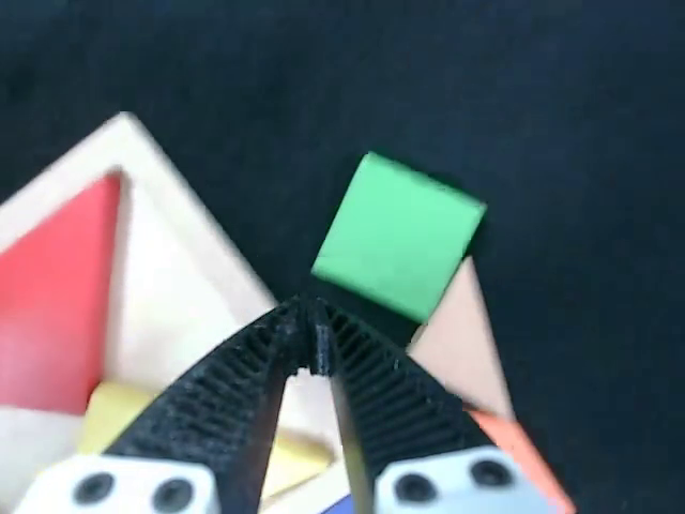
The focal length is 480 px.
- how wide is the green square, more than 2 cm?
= Yes
